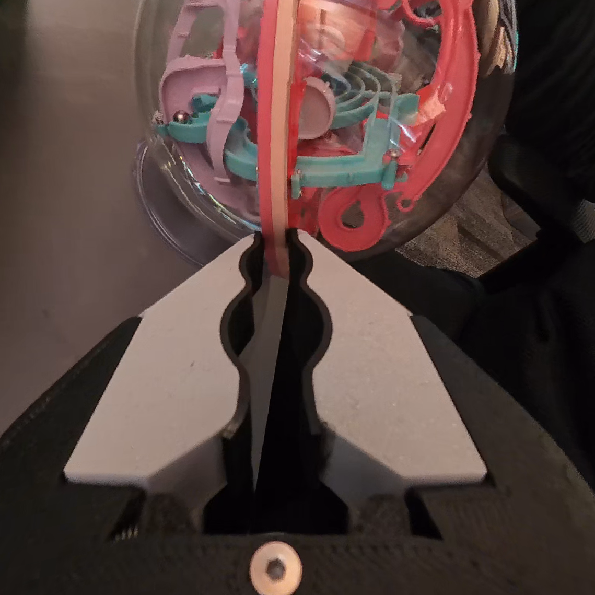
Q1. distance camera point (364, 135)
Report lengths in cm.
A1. Approximately 13.1 cm

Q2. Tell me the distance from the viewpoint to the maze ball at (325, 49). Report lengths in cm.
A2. Approximately 12.4 cm

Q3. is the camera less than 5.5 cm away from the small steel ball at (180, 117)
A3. Nope

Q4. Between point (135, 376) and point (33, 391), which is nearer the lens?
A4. Point (135, 376)

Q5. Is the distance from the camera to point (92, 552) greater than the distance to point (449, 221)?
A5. Nope

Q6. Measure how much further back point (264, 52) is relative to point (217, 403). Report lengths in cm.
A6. Approximately 3.2 cm

